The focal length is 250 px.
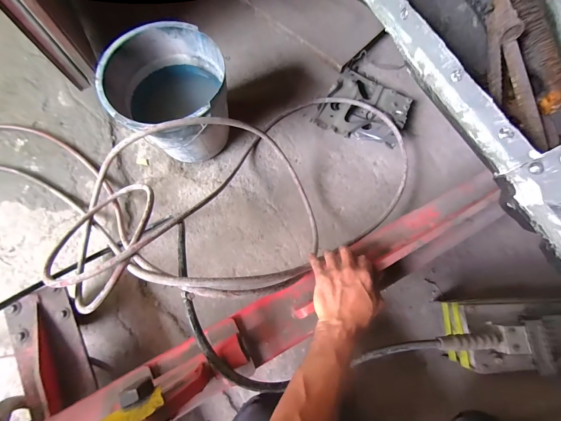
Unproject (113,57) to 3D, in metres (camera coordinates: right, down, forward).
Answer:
(-0.365, -0.335, 0.555)

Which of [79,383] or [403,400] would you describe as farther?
[403,400]

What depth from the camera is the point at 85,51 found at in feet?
2.317

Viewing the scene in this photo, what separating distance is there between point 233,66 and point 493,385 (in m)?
1.199

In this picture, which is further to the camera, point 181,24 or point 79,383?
point 181,24

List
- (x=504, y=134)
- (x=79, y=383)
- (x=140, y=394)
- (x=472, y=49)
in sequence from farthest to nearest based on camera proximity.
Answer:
1. (x=79, y=383)
2. (x=140, y=394)
3. (x=472, y=49)
4. (x=504, y=134)

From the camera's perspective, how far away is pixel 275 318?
0.455 m

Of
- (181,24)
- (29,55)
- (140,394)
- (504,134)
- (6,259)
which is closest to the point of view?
(504,134)

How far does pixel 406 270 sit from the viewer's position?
496 millimetres

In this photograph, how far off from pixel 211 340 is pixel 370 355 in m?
0.285

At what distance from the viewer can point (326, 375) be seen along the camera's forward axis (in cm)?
31.2

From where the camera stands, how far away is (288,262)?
2.190ft

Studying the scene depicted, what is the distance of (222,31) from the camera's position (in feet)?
2.821

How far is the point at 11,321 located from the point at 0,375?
197 mm

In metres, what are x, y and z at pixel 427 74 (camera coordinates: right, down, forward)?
(0.125, -0.116, 0.216)

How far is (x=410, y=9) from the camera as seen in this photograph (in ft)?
0.657

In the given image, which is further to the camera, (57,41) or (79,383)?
(57,41)

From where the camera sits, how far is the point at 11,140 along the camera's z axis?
0.757m

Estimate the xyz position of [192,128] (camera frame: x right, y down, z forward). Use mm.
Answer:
(-191, -179, 553)

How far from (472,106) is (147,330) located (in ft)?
2.425

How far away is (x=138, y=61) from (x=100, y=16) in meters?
0.458

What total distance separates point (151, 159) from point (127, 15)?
57.8 cm

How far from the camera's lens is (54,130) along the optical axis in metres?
0.774
